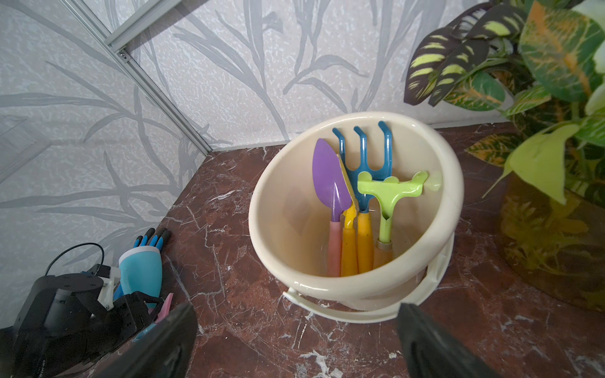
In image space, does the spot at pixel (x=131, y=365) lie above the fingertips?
No.
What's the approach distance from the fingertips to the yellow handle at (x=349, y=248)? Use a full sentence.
Only counting the approach direction, the yellow handle at (x=349, y=248) is forward of the fingertip plane by 173 mm.
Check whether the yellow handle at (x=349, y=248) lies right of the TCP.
Yes.
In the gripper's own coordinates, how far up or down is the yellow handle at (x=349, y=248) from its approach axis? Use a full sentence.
The up/down offset of the yellow handle at (x=349, y=248) from the tool axis, in the gripper's own frame, is 115 mm down.
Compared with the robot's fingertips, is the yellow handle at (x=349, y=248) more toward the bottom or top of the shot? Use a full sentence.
The yellow handle at (x=349, y=248) is nearer the top of the shot than the robot's fingertips.
